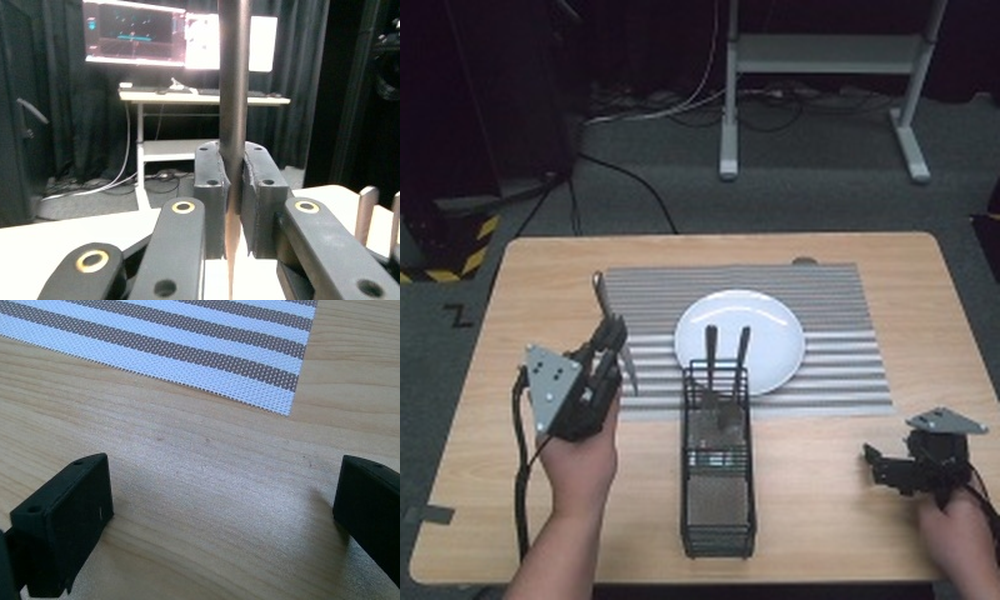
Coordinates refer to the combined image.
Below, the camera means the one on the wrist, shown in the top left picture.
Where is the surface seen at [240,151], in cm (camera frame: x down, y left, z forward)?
(0.1, -1.4, 9.6)

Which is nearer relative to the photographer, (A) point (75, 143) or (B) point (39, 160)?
(B) point (39, 160)

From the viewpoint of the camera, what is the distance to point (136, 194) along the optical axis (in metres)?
1.856

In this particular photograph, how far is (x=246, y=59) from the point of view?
0.087m

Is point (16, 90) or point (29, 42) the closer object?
point (16, 90)

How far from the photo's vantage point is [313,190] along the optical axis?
0.658 m

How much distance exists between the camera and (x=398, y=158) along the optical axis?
1.295 metres

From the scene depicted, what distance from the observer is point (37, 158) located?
1526 mm

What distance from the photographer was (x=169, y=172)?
2.218m

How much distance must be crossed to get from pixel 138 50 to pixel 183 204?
1.748 meters

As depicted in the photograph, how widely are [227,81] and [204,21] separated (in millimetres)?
1850

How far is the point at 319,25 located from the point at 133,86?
5.395 ft

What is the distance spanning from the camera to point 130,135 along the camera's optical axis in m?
1.997

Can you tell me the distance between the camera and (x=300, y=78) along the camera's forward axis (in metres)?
2.311

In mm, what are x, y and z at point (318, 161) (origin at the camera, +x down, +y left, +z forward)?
(68, -667, 1526)

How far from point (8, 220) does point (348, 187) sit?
1774 millimetres

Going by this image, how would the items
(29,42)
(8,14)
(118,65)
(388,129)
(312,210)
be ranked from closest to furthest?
(312,210) → (8,14) → (388,129) → (29,42) → (118,65)
